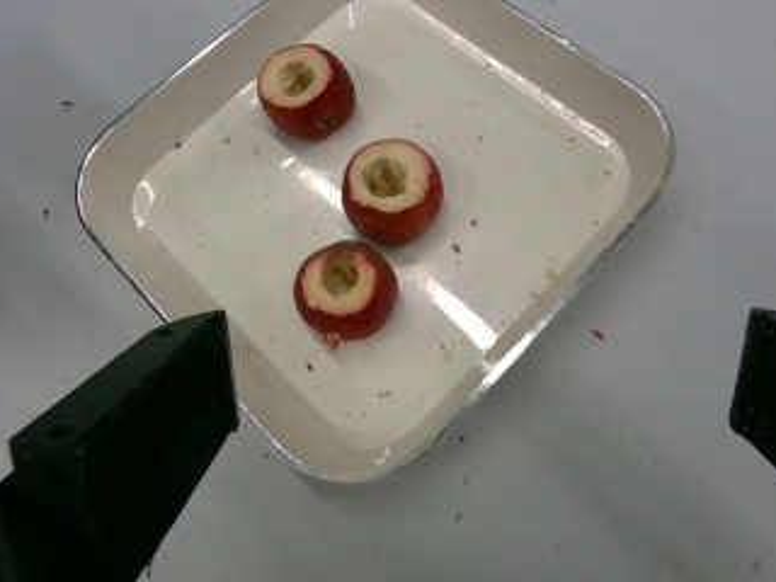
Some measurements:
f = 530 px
If you counted objects on each side of the photo's vertical midline, which side's count, right or left, would leave out the white tray seen at (209, 207)?
(1) left
(2) right
(2) right
If this photo were printed across a two-page spread, which page would the white tray seen at (209, 207) be on, left or right?
(1) left
(2) right
(1) left
